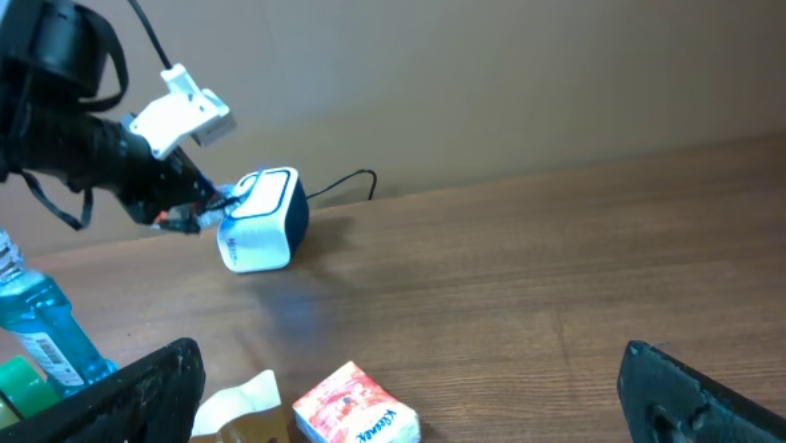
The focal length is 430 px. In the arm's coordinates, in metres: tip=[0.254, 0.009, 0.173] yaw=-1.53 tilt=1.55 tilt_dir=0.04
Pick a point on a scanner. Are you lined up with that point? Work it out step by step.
Scanner: pixel (263, 220)
Going straight down, the gripper lands: below the image
Error right in the image ≈ -0.205 m
Error up in the image ≈ 0.376 m
Image right, in the arm's axes = (cos(yaw), sin(yaw)) = (cos(-1.53), sin(-1.53)) = (0.041, -0.999)
Image up, in the arm's axes = (-sin(yaw), cos(yaw)) = (0.999, 0.041)
Move = error right × image right + error up × image up = -0.205 × (0.041, -0.999) + 0.376 × (0.999, 0.041) = (0.367, 0.220) m
Goal = tip + move = (0.254, 0.009) + (0.367, 0.220) = (0.621, 0.229) m
Length of the move = √(0.367² + 0.220²) = 0.428 m
Lined up (within 0.02 m)? 0.428 ≥ 0.02, so no
